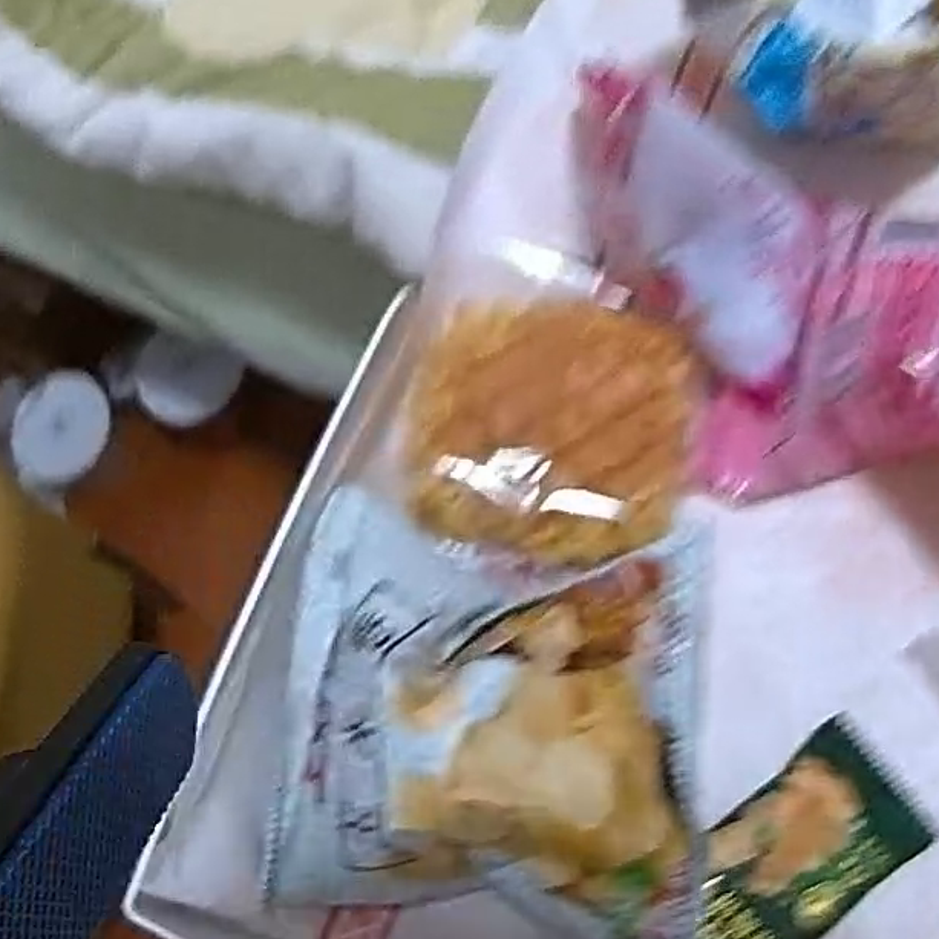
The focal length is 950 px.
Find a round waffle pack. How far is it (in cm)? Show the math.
Location: (546, 422)
Edges: (399, 406), (692, 455)
Size in the image = sqrt((692 - 399)**2 + (455 - 406)**2) = 297 px
Physical size ~ 8.8 cm
Depth = focal length * physical size / size in the image = 950 * 8.8 / 297 = 28.1 cm
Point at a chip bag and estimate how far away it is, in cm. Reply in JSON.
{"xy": [489, 751], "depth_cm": 19.3}
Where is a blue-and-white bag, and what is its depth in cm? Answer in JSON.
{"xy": [818, 55], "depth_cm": 29.3}
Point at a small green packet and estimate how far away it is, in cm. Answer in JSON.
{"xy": [798, 866], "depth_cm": 24.1}
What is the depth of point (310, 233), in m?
0.590
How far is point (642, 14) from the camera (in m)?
0.377
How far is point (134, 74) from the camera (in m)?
0.551
